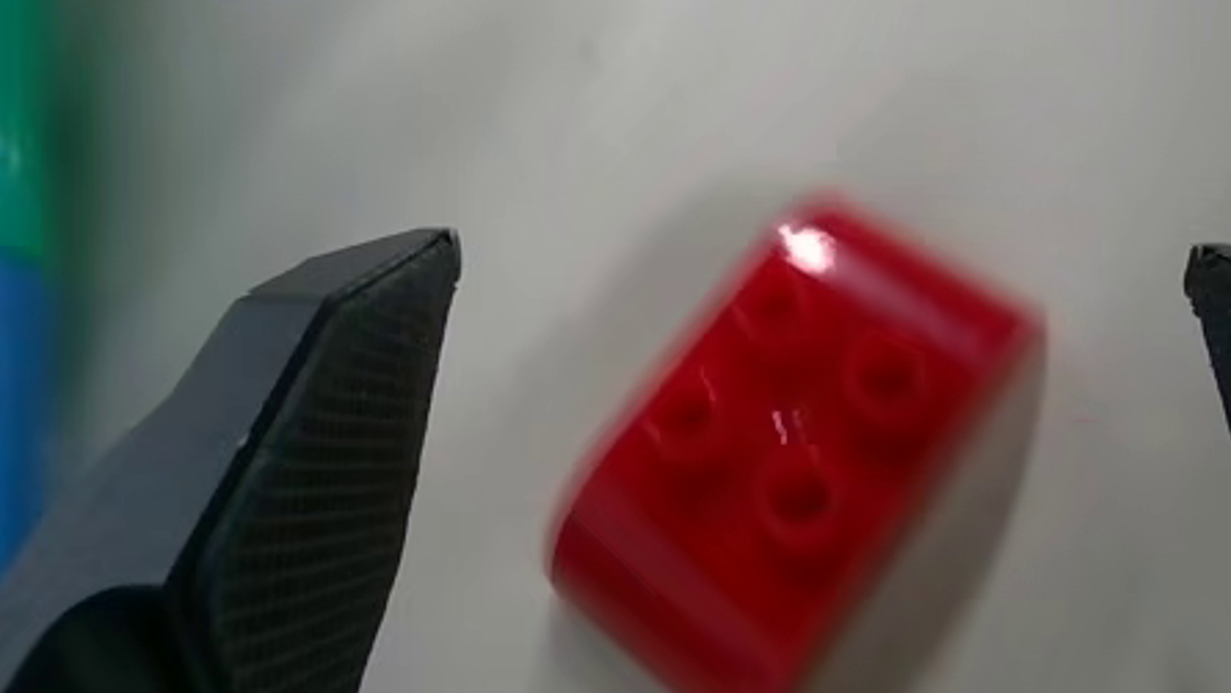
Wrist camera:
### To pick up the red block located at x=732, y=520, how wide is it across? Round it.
0.03 m wide.

